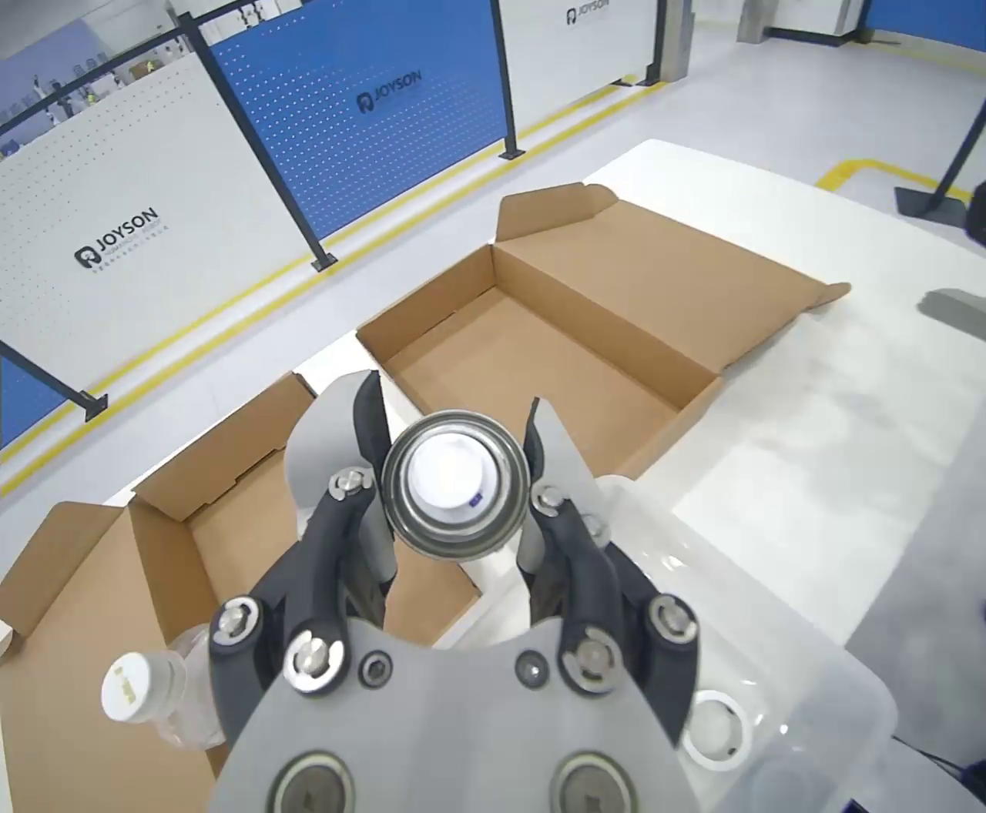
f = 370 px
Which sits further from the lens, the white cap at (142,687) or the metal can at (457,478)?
white cap

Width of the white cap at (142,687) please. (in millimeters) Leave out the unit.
37

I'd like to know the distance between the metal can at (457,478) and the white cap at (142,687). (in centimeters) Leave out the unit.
18.8

